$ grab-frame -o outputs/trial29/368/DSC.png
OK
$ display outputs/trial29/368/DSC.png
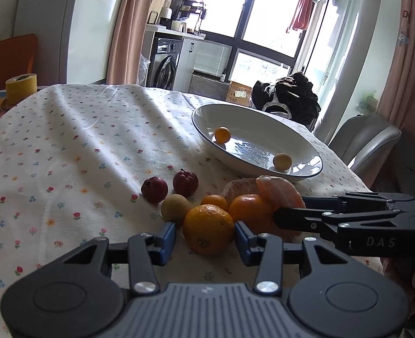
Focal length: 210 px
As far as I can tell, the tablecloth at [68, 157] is 0.201 m from the camera.
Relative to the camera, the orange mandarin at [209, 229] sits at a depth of 0.140 m.
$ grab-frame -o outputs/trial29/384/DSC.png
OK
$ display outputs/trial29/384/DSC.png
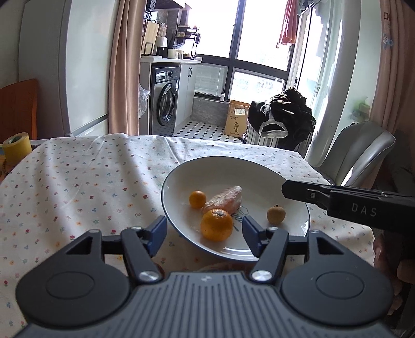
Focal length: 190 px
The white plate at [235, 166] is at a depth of 0.331 m.
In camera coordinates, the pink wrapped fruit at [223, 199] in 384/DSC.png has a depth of 0.260 m.
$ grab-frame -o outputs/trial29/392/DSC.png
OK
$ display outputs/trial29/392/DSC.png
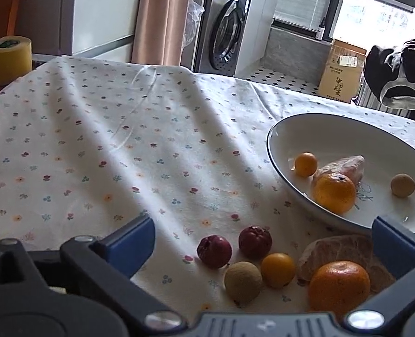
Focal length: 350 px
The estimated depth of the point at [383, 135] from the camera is 0.389 m.
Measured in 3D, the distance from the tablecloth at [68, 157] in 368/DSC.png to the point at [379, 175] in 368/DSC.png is 1.543 m.
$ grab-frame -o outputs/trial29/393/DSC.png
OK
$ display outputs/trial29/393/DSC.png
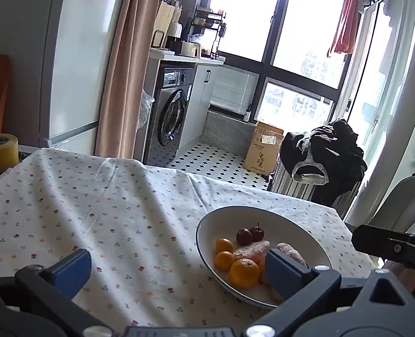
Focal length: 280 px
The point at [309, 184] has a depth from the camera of 1.328 m.
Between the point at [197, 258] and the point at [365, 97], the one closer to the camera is the point at [197, 258].
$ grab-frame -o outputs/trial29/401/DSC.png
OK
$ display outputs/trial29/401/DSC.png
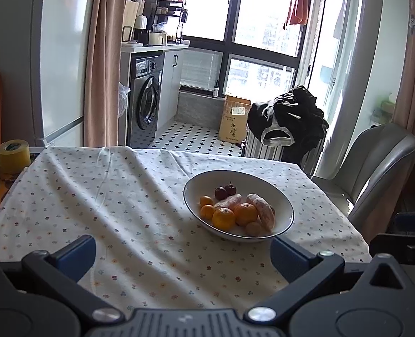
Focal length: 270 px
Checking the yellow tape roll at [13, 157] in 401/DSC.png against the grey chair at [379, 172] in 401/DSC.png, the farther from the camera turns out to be the grey chair.
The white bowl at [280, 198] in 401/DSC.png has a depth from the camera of 0.515 m.
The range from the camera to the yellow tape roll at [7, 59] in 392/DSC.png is 0.413 m.
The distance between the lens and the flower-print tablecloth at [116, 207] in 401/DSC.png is 0.448 m.
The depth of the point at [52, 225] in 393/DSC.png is 0.330 m.
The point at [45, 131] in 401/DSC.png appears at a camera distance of 0.954 m.
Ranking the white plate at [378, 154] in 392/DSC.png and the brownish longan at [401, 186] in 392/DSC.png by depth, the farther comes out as the white plate.
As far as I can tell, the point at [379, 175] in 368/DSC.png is 1.032 m from the camera.
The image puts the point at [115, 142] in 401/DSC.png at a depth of 1.501 m.
